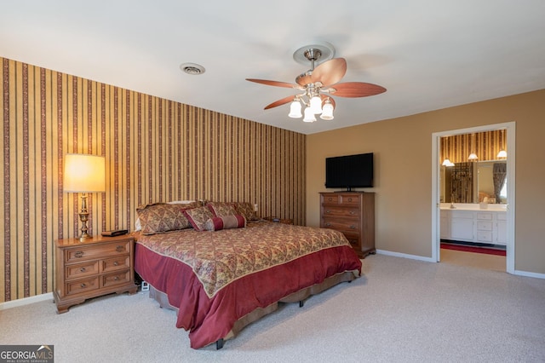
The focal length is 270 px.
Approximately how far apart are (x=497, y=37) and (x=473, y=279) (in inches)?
112

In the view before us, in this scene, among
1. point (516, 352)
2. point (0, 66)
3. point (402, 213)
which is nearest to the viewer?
point (516, 352)

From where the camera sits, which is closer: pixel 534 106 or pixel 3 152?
pixel 3 152

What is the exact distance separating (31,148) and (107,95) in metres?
1.01

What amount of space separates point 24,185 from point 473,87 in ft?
17.3

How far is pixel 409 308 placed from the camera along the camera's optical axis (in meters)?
2.68

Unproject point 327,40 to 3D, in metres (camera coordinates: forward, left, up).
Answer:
(2.30, -0.47, 1.20)

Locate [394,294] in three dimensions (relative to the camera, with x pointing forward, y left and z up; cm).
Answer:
(302, -137, -126)

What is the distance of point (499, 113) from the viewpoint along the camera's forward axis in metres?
3.79

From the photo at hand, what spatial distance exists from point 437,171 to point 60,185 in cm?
518

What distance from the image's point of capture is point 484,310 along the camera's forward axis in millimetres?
2617

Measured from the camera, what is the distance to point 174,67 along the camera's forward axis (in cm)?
286

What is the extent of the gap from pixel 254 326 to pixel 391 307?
1393 millimetres

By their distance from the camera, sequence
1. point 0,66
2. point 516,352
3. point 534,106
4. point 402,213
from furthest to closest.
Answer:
point 402,213
point 534,106
point 0,66
point 516,352

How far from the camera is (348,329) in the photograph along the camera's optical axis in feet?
7.51

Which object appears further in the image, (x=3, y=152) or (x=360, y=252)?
(x=360, y=252)

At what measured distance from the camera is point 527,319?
242 centimetres

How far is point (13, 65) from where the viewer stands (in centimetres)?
274

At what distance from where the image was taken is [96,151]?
129 inches

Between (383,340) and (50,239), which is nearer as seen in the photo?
(383,340)

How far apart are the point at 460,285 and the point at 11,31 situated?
17.1ft

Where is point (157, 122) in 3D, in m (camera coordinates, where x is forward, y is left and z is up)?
(3.80, 1.61, 0.83)

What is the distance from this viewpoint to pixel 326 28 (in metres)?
2.14
